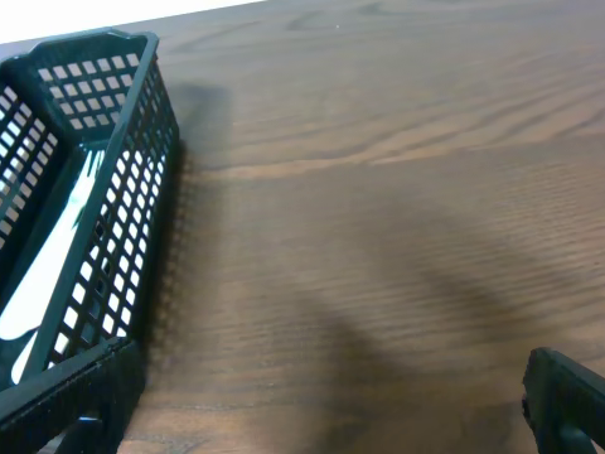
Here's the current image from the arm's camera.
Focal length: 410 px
### Looking down the gripper's axis, how far ahead of the tips is the black basket at pixel (69, 101)?
A: 0.496 m B: 0.278 m C: 0.888 m
B

### how far left right up down to get on the black basket at pixel (69, 101)
A: right by 0.219 m and up by 0.025 m B: left by 0.219 m and up by 0.025 m C: left by 0.219 m and down by 0.025 m D: right by 0.219 m and down by 0.025 m
B

